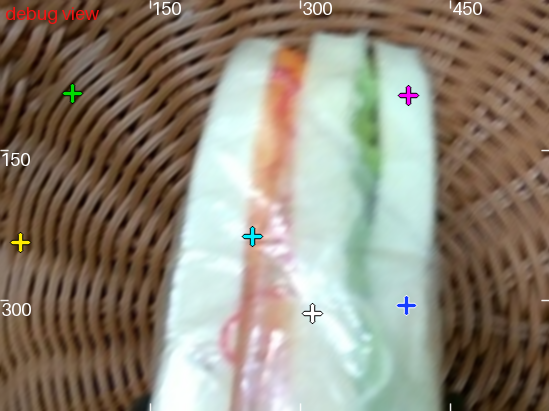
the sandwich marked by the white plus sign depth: 0.14 m
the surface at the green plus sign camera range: 0.22 m
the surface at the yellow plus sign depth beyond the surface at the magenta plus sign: 0.07 m
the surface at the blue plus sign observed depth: 0.14 m
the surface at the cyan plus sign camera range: 0.14 m
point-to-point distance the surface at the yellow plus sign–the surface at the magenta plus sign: 0.13 m
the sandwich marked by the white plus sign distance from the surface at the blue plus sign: 0.02 m
